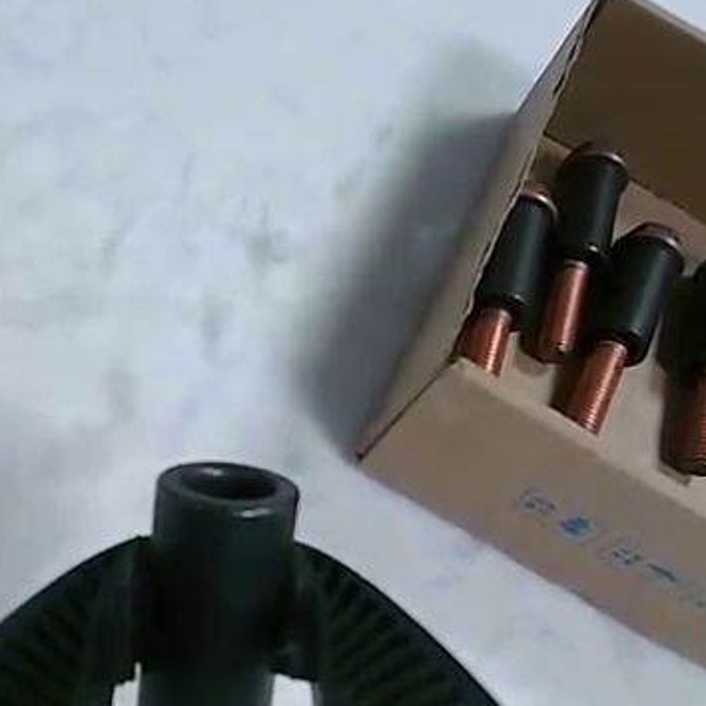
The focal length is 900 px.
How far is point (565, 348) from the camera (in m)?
0.236
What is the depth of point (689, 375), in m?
0.248
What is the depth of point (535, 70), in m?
0.309
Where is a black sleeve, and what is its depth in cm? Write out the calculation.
Location: (214, 617)
Edges: (154, 605), (291, 616)
Span in pixels = sqrt((291 - 154)^2 + (616 - 605)^2) = 137 px
True span: about 1.9 cm
Depth = focal length * true span / span in pixels = 900 * 1.9 / 137 = 12.5 cm
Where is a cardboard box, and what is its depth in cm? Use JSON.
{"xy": [607, 535], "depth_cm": 19.4}
